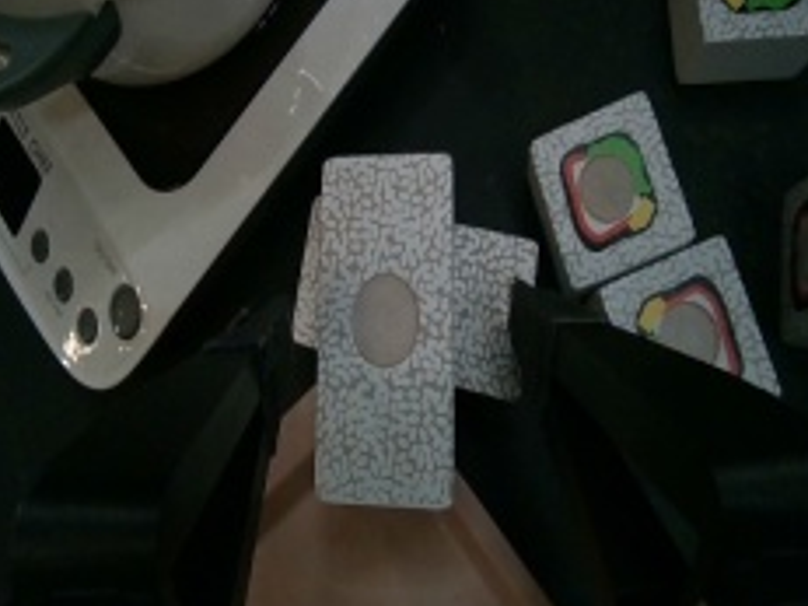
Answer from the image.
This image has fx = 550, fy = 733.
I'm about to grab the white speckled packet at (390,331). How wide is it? Best guess: 1.4 inches.
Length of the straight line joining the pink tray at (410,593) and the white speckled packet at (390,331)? Close to 2.5 inches.
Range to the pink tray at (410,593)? The camera is 6.6 inches from the pink tray at (410,593).
